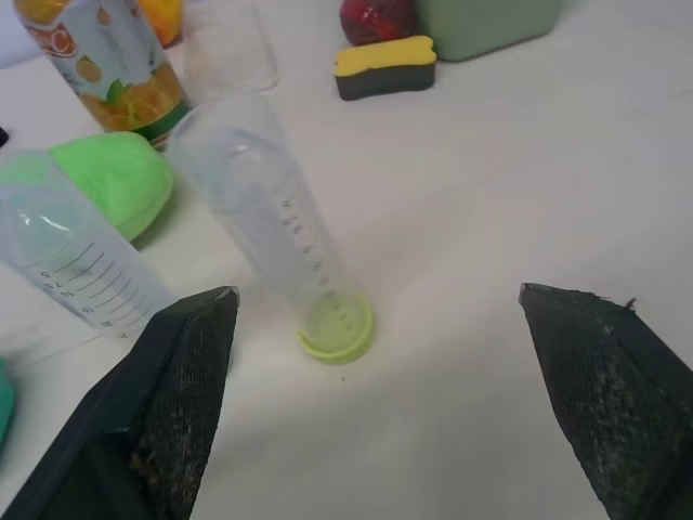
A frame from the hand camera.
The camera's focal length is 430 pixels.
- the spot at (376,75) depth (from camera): 30.4 cm
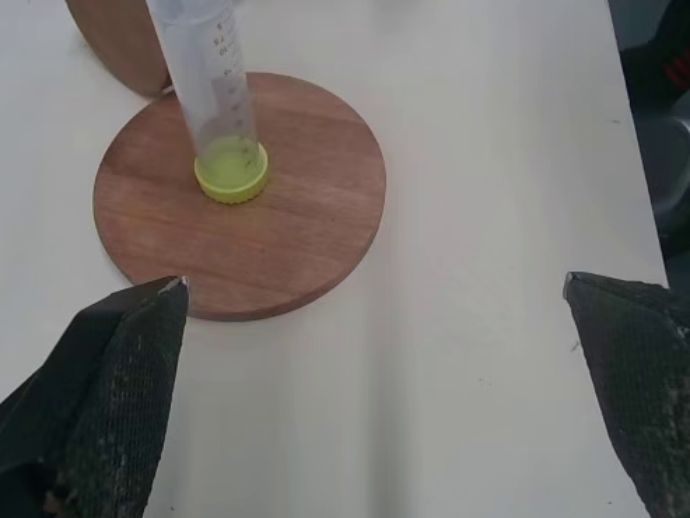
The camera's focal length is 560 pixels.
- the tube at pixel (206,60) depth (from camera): 19.5 cm
